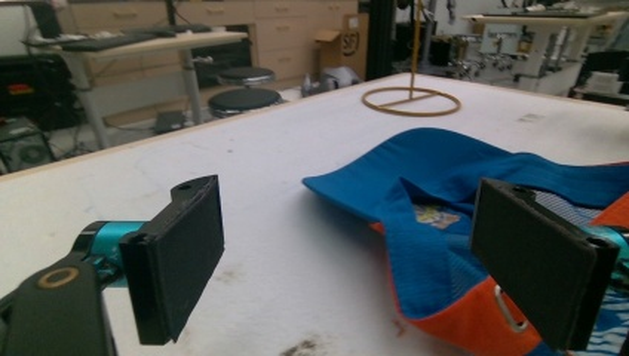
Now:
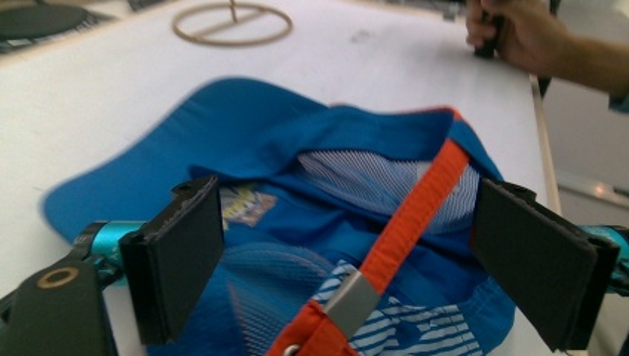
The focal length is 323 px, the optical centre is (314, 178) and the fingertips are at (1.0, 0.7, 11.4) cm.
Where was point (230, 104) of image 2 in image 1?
[425, 144]
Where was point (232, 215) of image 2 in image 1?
[424, 221]
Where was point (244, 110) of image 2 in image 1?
[436, 149]
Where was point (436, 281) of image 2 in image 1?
out of view
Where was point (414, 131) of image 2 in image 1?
[601, 182]
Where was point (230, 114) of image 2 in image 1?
[425, 151]
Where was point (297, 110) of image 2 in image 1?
[482, 154]
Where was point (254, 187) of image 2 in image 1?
[438, 208]
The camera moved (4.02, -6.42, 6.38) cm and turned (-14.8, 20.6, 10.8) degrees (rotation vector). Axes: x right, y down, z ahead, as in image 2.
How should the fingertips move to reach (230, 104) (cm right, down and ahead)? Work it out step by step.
Same point in image 1: (425, 144)
Lens distortion: small
Corrected for the turn = (425, 144) rotated by (14.8, -20.6, -10.8) degrees = (292, 49)
Parallax in x = 292 - 230 = 62 px
Pixels from centre = 292 - 314 = -22 px
Depth = (focal length * move right - pixels from centre * move ahead) / parallax = (323 * 4.02 - (-22) * 6.38) / 62 = (1298.46 - (-140.36)) / 62 = 1438.82 / 62 = 23.2 cm
Right of the camera = (x - centre x) * depth / focal length = (230 - 314) * 23.2 / 323 = -6.0 cm
Down from the camera = (y - centre y) * depth / focal length = (104 - 178) * 23.2 / 323 = -5.3 cm
Offset = (right, down, depth) - fingertips = (-6.0, -5.3, 23.2) - (1.0, 0.7, 11.4) = (-7.0, -6.0, 11.8) cm
Between the fingers? no
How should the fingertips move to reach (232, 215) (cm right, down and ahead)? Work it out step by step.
Same point in image 1: (424, 221)
Lens distortion: small
Corrected for the turn = (424, 221) rotated by (14.8, -20.6, -10.8) degrees = (302, 127)
Parallax in y = 127 - 215 = -88 px
Pixels from centre = 127 - 178 = -51 px
Depth = (focal length * move down - pixels from centre * move ahead) / parallax = (323 * (-6.42) - (-51) * 6.38) / (-88) = (-2073.66 - (-325.38)) / (-88) = -1748.28 / (-88) = 19.9 cm
Right of the camera = (x - centre x) * depth / focal length = (232 - 314) * 19.9 / 323 = -5.1 cm
Down from the camera = (y - centre y) * depth / focal length = (215 - 178) * 19.9 / 323 = 2.3 cm
Offset = (right, down, depth) - fingertips = (-5.1, 2.3, 19.9) - (1.0, 0.7, 11.4) = (-6.1, 1.6, 8.5) cm
Between the fingers? no
